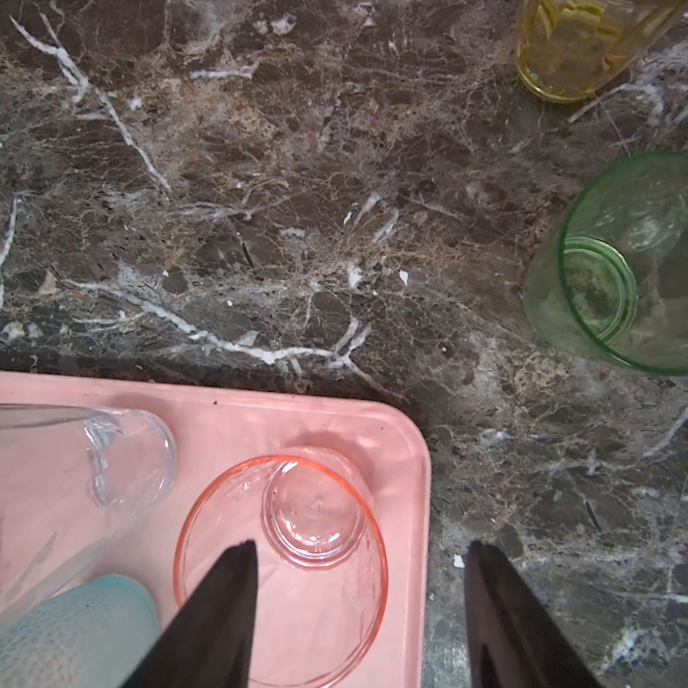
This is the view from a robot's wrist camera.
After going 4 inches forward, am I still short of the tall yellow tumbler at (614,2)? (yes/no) yes
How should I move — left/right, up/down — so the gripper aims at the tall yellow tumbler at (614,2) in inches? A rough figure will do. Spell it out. right by four inches, then up by four inches
